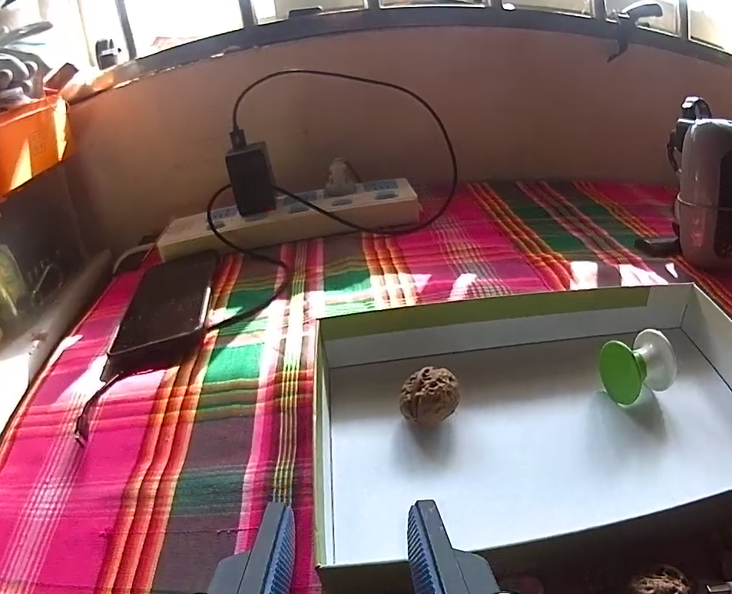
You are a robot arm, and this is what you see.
**Could you estimate how far pixel column 163, row 155 is from the camera in cm?**
It's about 50.9 centimeters away.

**Is it the case that pixel column 405, row 289 is closer to the camera than pixel column 201, row 69? (Y/N)**
Y

**What's the distance between pixel column 163, row 155 and pixel column 405, row 289 in cm?**
I'd say 35.9 centimeters.

